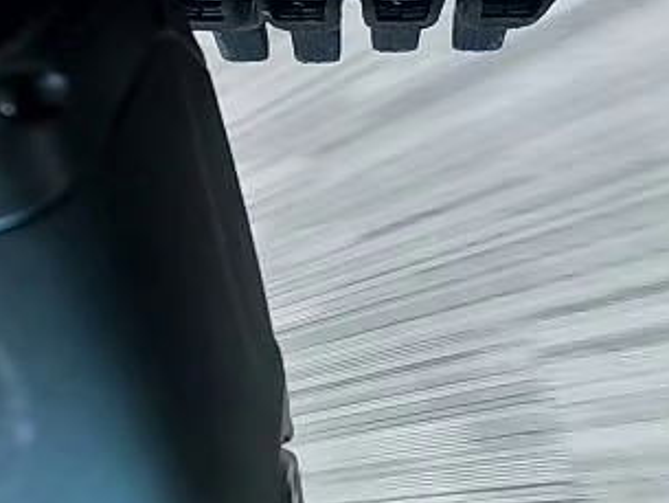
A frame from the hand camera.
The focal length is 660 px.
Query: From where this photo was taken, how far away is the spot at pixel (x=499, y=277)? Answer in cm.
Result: 70.2 centimetres.
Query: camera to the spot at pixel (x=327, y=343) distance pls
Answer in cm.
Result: I'd say 83.9 centimetres.
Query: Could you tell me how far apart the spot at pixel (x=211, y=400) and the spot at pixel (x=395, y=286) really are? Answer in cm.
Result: That's roughly 72.3 centimetres.
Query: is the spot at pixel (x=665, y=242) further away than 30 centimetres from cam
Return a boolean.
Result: true
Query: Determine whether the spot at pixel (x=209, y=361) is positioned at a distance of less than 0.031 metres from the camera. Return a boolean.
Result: false
